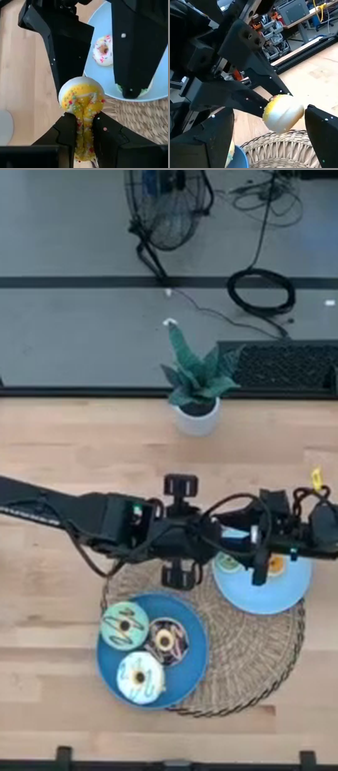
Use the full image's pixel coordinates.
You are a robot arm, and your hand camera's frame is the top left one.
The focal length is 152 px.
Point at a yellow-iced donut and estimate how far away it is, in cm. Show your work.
Pixel: (82, 97)
Endpoints: (75, 158), (84, 76)
Apparent size = √((84 − 75)² + (158 − 76)²) = 82 px
Actual size ≈ 5.1 cm
Distance from the camera = focal length × actual size ÷ apparent size = 152 × 5.1 ÷ 82 = 9.5 cm
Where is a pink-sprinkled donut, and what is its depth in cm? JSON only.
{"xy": [102, 49], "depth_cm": 24.4}
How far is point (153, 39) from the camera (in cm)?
6.9
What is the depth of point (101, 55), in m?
0.24
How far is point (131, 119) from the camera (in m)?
0.22
